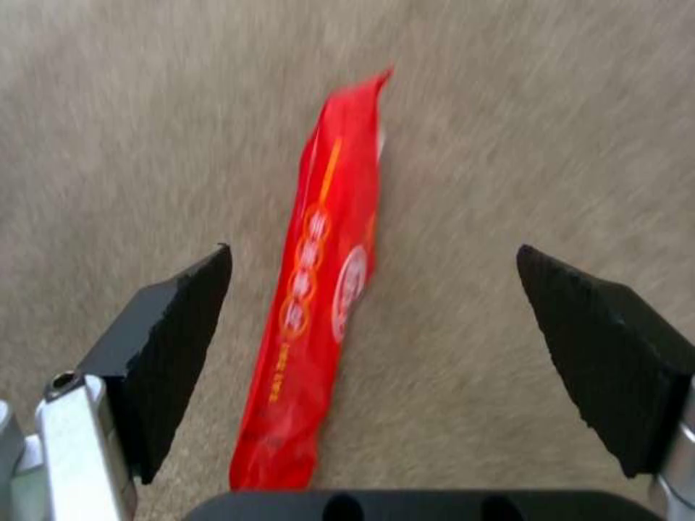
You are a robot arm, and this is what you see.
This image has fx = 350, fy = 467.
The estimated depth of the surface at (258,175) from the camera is 25 centimetres.
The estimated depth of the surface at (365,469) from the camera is 18 centimetres.
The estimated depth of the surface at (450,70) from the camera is 26 centimetres.
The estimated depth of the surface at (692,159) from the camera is 22 centimetres.
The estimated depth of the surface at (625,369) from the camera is 8 centimetres.
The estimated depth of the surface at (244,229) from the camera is 24 centimetres.
